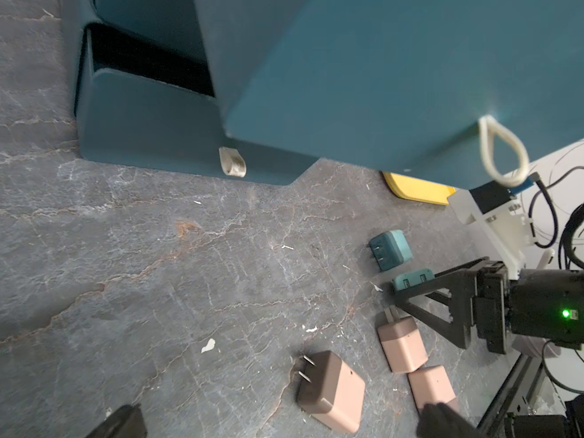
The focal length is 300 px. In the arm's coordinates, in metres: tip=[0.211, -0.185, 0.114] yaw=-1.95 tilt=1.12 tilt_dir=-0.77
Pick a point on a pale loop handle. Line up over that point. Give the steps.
Pale loop handle: at (490, 126)
Going straight down, the gripper lands at: (163, 422)
Error right in the image ≈ 0.032 m
Error up in the image ≈ 0.079 m
Image right, in the arm's axes = (cos(yaw), sin(yaw)) = (cos(-1.95), sin(-1.95)) = (-0.370, -0.929)
Image up, in the arm's axes = (-sin(yaw), cos(yaw)) = (0.929, -0.370)
Move = error right × image right + error up × image up = 0.032 × (-0.370, -0.929) + 0.079 × (0.929, -0.370) = (0.062, -0.059) m
Target = tip + move = (0.211, -0.185) + (0.062, -0.059) = (0.273, -0.244) m
Length of the move = √(0.062² + (-0.059)²) = 0.086 m
Already lined up (within 0.02 m)? 0.086 ≥ 0.02, so no
